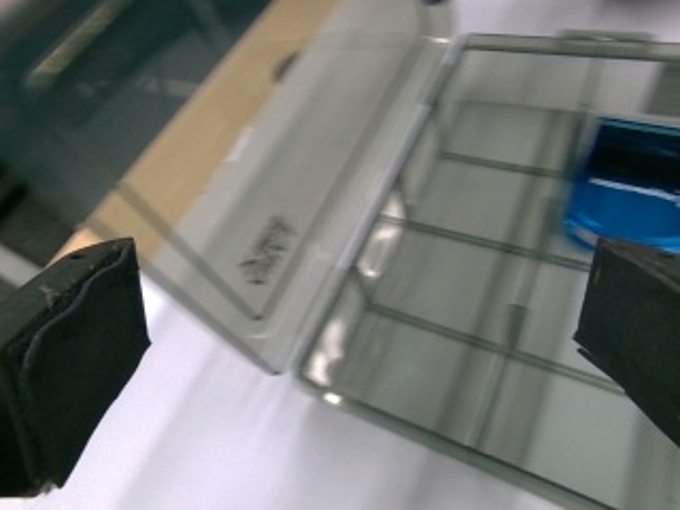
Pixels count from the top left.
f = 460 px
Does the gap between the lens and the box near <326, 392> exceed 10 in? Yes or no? no
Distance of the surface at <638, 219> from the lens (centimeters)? 18.7 cm
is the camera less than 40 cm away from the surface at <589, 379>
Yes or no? yes
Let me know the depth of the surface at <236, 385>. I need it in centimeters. 21.5 cm
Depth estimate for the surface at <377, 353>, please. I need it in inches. 8.0 in
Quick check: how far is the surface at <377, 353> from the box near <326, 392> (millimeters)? 41 mm
